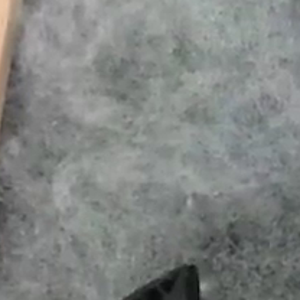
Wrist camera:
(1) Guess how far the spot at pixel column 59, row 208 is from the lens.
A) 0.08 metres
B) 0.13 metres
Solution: B)
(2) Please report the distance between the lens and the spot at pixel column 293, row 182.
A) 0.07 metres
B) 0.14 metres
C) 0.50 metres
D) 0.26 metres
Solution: B)
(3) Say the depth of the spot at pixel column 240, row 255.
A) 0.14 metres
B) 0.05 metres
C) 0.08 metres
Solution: A)
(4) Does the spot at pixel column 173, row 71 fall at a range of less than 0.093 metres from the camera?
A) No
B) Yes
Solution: A)
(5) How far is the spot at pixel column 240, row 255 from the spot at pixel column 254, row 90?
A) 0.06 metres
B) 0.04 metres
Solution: B)
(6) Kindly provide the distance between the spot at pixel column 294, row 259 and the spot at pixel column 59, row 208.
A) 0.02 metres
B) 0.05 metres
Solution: B)
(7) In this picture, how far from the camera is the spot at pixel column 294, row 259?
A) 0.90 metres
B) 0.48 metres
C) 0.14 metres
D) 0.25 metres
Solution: C)
